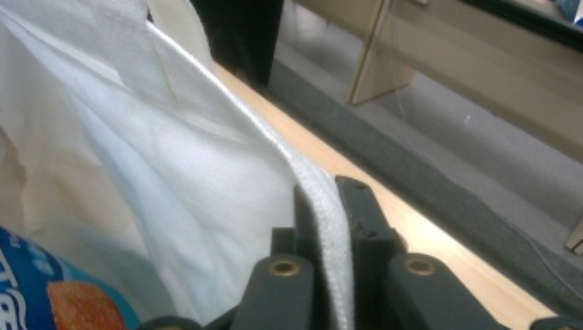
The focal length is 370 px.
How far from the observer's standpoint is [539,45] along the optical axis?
135.7cm

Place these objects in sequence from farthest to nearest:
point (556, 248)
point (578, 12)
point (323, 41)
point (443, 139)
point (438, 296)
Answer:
1. point (323, 41)
2. point (443, 139)
3. point (556, 248)
4. point (578, 12)
5. point (438, 296)

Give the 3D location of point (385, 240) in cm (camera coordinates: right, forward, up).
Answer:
(1.9, 7.5, -1.5)

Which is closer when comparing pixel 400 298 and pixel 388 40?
pixel 400 298

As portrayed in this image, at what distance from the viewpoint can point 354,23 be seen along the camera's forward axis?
6.241 ft

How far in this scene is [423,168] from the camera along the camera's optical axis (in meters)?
1.751

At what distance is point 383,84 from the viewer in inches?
84.23

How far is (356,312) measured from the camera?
0.077 m

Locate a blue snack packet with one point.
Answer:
(0, 301)

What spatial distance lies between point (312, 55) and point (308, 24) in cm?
50.5

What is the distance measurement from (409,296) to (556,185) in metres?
2.224

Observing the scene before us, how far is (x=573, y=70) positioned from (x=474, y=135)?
0.773 m

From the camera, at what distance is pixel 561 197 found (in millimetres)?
1784

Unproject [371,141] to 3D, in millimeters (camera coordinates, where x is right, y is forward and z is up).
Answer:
(397, 1841, 117)

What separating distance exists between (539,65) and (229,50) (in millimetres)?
1254

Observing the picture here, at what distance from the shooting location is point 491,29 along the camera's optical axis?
146.1cm

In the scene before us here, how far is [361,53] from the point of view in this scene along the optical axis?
1899 millimetres
